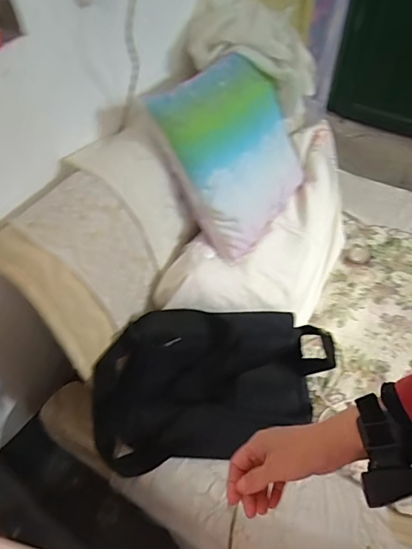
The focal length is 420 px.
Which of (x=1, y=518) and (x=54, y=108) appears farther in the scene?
(x=54, y=108)

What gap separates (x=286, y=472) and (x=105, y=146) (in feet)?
2.079

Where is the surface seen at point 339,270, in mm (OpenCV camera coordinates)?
(376, -10, 1186)

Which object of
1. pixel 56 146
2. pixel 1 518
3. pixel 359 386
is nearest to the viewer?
pixel 1 518

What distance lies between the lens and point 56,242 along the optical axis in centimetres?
67.6

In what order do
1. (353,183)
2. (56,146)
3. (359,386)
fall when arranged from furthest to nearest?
1. (353,183)
2. (359,386)
3. (56,146)

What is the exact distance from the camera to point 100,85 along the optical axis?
77.1 centimetres

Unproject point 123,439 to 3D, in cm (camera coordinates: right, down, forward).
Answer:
(-16.1, 32.3, 82.7)

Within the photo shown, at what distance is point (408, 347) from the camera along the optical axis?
3.384 ft

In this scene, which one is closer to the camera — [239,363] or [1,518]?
[1,518]

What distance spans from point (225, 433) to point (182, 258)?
0.358 meters

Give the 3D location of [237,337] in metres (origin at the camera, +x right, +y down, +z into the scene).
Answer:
(0.060, 0.122, 0.815)

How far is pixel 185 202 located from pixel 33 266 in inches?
12.81

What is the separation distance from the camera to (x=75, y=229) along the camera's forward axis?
69.1 centimetres

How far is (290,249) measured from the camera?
976mm

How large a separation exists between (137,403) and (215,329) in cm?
21.0

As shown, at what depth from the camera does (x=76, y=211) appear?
0.704 m

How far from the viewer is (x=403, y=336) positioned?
1048 millimetres

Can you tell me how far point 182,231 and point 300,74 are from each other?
440mm

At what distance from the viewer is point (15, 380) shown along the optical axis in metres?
0.934

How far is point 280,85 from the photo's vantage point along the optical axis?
92.0 cm

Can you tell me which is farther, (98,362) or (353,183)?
(353,183)

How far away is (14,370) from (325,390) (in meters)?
0.696
